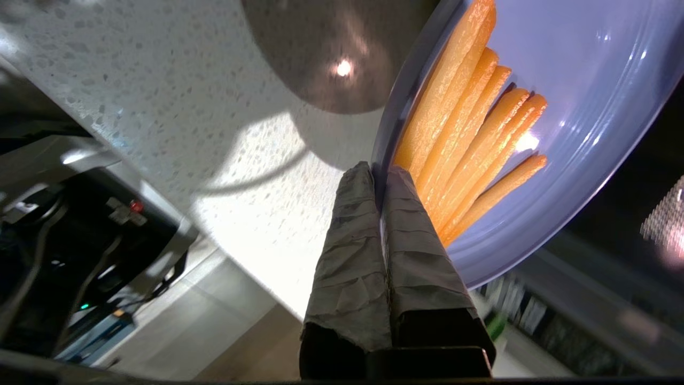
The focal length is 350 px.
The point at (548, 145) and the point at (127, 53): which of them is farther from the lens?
The point at (548, 145)
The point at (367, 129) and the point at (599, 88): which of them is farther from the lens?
The point at (367, 129)
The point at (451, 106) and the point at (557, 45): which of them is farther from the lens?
The point at (557, 45)
